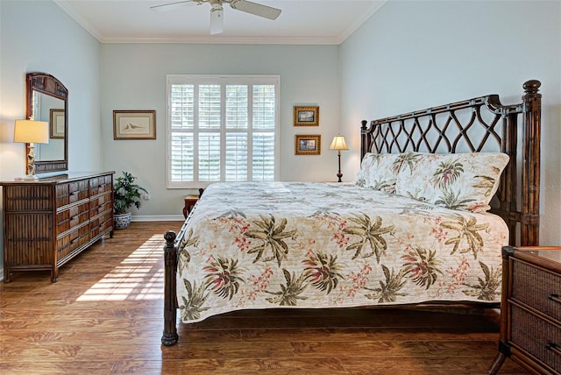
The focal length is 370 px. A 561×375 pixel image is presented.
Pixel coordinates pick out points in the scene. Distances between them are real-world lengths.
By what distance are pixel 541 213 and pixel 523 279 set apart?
0.80 m

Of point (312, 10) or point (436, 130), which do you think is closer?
point (436, 130)

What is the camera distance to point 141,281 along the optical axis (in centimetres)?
305

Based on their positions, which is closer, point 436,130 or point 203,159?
point 436,130

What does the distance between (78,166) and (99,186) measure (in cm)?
94

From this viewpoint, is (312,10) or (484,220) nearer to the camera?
(484,220)

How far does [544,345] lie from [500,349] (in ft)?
0.85

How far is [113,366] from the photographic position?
5.88ft

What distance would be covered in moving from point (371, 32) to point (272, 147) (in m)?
2.19

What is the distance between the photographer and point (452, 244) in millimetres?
2008

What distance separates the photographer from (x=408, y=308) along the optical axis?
211cm

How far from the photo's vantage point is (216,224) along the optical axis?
1.93 m

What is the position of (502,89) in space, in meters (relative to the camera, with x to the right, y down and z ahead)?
(1.46, -0.64, 2.41)

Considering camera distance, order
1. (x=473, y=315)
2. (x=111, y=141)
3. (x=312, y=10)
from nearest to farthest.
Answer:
(x=473, y=315) < (x=312, y=10) < (x=111, y=141)

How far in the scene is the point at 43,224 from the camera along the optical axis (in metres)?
3.01

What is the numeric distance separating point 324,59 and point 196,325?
4.67m

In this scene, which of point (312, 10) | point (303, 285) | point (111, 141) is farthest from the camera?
point (111, 141)

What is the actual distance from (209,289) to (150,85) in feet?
14.9

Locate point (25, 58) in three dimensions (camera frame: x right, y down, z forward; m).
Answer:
(-2.40, -1.22, 3.46)

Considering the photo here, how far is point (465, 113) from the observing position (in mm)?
2762

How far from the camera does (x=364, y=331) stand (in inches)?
85.6

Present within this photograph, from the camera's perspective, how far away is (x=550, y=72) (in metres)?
2.04

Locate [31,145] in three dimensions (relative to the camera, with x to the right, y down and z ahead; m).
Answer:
(-2.26, -0.39, 3.32)
